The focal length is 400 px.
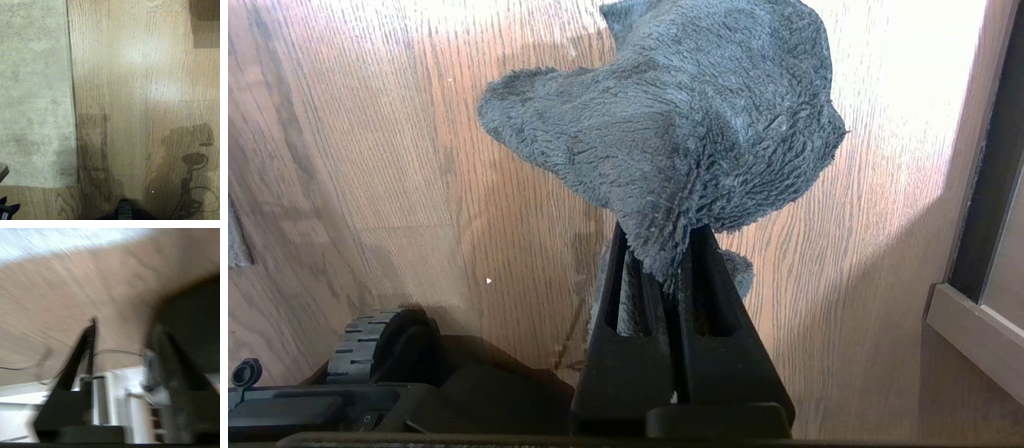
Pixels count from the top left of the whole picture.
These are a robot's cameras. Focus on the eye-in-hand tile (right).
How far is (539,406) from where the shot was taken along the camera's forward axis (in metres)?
0.50

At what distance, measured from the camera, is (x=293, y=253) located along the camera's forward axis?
51.9 centimetres

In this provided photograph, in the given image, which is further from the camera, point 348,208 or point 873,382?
point 873,382

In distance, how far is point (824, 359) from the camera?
0.56 meters

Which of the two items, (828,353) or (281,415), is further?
(828,353)

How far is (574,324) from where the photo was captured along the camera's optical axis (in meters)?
0.55

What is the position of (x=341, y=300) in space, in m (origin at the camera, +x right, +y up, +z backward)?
(-0.384, -0.105, -0.542)

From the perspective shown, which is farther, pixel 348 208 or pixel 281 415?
pixel 348 208

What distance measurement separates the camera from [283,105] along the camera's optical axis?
0.45 m

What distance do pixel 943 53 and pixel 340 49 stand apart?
660 millimetres

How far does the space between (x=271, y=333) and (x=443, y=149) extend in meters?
0.39

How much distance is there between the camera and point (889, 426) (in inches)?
23.68

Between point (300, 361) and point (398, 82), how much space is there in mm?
446

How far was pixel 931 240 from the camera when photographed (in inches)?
19.57

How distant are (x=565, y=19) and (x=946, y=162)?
471 millimetres

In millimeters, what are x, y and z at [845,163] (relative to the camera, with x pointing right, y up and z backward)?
(265, 71, -465)

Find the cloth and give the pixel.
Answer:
(677, 125)

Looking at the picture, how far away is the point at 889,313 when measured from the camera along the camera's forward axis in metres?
0.53
